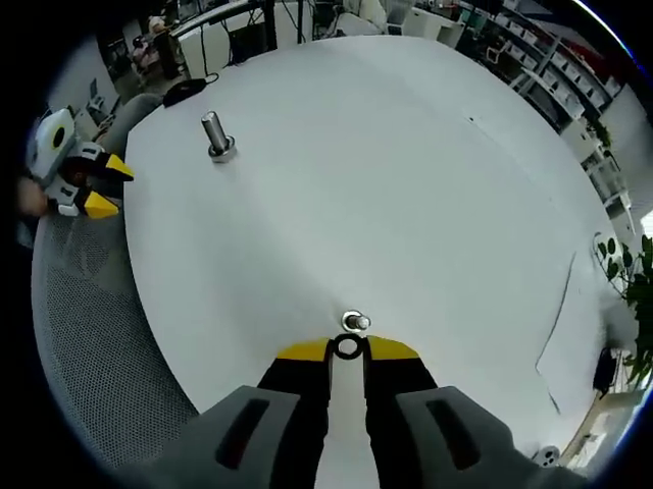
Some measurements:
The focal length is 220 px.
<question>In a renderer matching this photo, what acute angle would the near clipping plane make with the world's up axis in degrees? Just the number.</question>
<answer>70</answer>
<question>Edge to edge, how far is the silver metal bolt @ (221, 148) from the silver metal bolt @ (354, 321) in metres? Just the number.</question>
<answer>0.22</answer>
